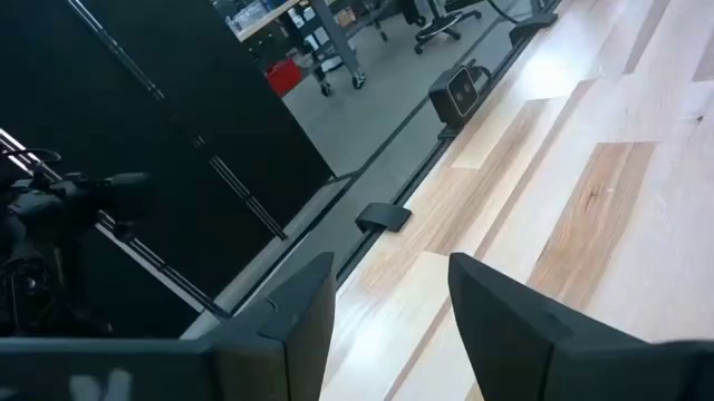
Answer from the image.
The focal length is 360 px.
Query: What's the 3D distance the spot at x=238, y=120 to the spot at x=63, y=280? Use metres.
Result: 1.53 metres
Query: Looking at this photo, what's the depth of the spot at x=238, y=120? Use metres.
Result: 1.81 metres
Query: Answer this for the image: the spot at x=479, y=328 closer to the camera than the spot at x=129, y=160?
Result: yes
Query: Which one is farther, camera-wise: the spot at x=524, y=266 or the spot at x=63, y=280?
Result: the spot at x=63, y=280
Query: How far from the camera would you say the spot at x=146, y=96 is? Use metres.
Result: 1.55 metres
